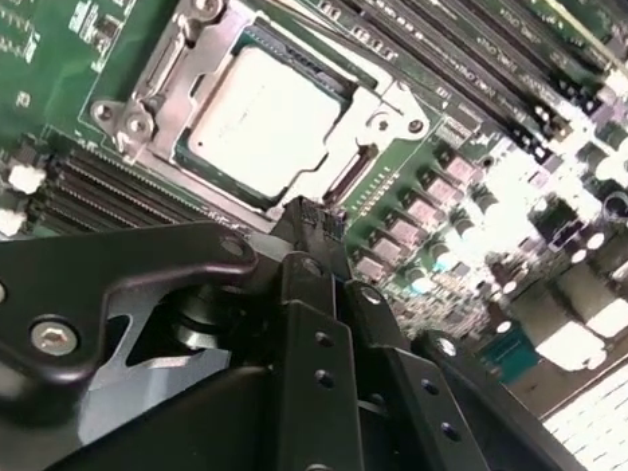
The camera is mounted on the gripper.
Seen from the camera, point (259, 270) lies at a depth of 4.7 inches.
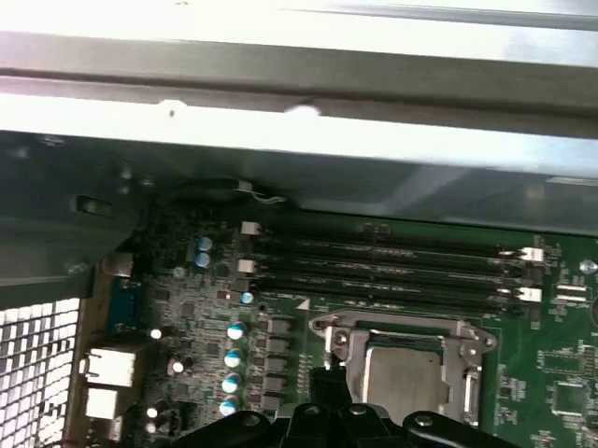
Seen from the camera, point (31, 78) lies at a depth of 2.7 inches.
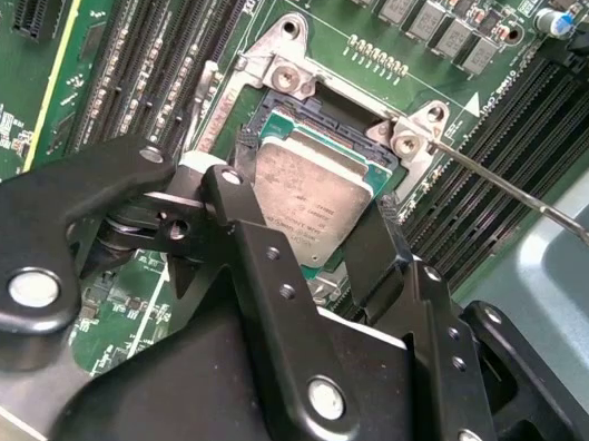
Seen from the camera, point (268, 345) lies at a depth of 2.7 inches.
